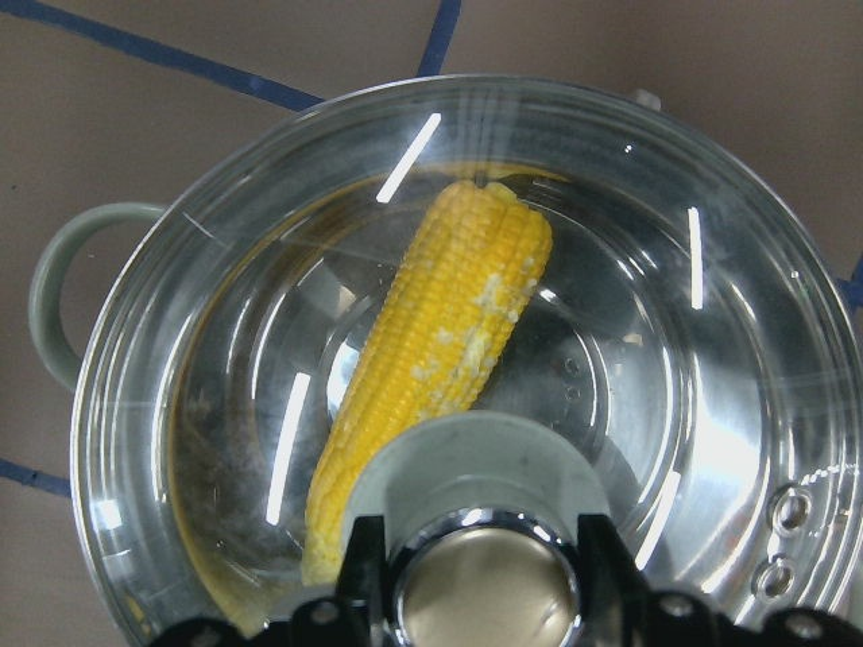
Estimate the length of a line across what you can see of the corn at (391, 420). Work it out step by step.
True size ≈ 17.1 cm
Edge pixels: (308, 582), (511, 191)
Apparent size = √((511 - 308)² + (582 - 191)²) = 441 px
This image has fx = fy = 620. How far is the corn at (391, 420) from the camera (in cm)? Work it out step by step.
Depth = focal length · true size / apparent size = 620 · 17.1 / 441 = 24.0 cm
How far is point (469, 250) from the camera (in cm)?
22.3
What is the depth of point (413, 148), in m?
0.199
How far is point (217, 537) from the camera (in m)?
0.226
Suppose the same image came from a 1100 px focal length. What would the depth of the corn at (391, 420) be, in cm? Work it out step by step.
Depth = focal length · true size / apparent size = 1100 · 17.1 / 441 = 42.7 cm
